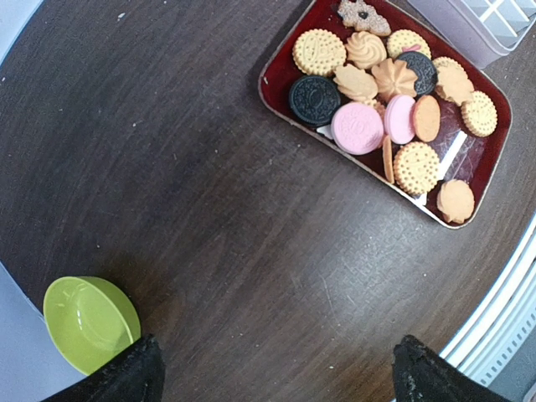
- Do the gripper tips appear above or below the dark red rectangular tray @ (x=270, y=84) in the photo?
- Below
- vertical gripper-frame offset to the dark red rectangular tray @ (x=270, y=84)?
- Up by 0.092m
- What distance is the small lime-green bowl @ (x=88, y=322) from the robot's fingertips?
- 0.265m
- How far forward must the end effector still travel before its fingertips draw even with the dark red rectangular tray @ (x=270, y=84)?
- 0.189m
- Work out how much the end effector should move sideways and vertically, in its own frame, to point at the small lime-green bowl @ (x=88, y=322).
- Left by 0.207m, down by 0.127m
